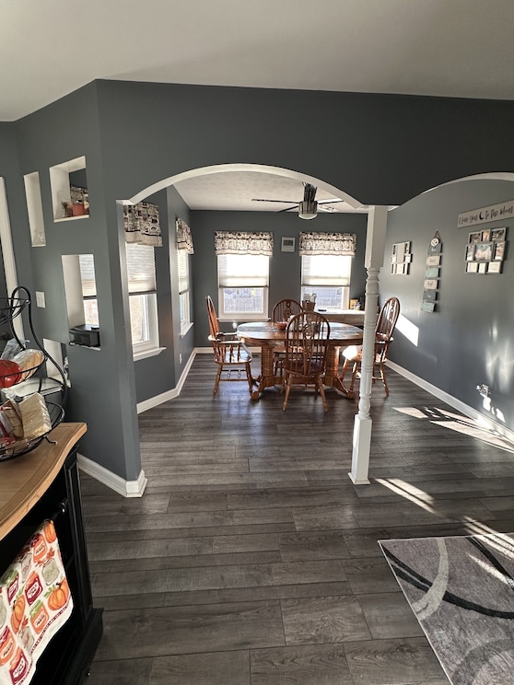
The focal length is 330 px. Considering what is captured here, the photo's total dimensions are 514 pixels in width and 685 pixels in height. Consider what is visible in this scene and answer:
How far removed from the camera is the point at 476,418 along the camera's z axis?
11.4 ft

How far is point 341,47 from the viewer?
1508 mm

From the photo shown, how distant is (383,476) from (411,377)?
2.49 m

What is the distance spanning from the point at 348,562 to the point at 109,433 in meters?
1.69

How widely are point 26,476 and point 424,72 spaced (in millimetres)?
2514

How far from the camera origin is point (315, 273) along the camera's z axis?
5.99 meters

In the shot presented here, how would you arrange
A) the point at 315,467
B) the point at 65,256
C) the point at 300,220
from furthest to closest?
the point at 300,220 → the point at 315,467 → the point at 65,256

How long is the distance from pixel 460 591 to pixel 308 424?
180cm

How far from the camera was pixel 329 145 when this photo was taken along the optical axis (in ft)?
6.46

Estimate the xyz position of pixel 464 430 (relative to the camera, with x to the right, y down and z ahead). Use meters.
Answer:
(2.04, 0.85, 3.32)

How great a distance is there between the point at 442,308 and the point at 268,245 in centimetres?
296

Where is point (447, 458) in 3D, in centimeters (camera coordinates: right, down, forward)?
(160, 96, 286)

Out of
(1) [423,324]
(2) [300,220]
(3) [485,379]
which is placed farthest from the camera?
(2) [300,220]

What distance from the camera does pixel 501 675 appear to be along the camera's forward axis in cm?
139

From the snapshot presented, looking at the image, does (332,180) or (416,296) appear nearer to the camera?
(332,180)

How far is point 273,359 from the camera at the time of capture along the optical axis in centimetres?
412

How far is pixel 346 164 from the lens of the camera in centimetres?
200

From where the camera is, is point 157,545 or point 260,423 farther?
point 260,423

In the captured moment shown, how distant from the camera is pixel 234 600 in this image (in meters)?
1.66

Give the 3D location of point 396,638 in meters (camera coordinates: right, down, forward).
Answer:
(0.60, 1.28, 1.51)

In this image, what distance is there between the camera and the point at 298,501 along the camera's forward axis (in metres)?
2.32

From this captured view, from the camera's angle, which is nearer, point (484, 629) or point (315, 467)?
point (484, 629)

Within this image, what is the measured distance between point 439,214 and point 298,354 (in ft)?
7.98
